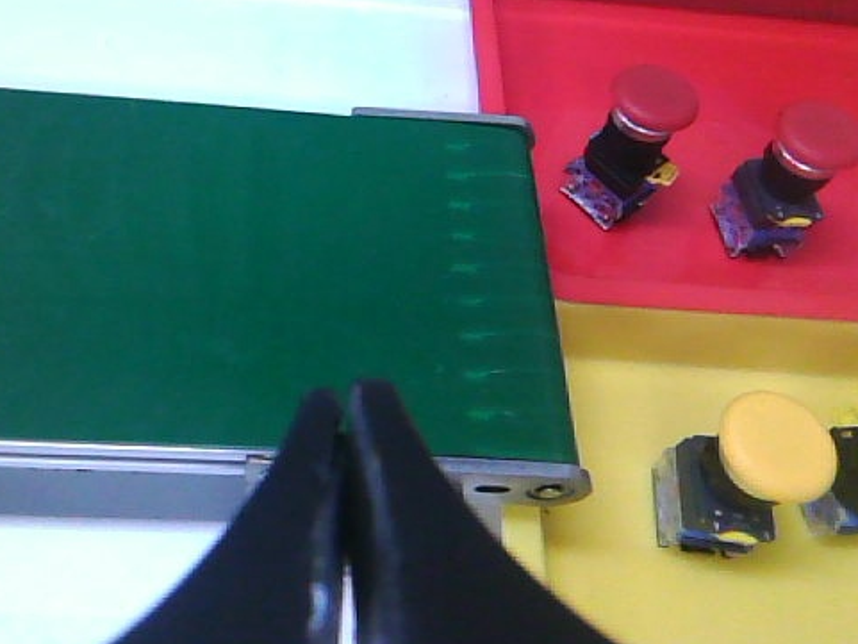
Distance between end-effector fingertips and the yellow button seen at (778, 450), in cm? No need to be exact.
22 centimetres
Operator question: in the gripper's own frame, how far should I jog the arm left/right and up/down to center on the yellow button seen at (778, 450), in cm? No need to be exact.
right by 14 centimetres, down by 10 centimetres
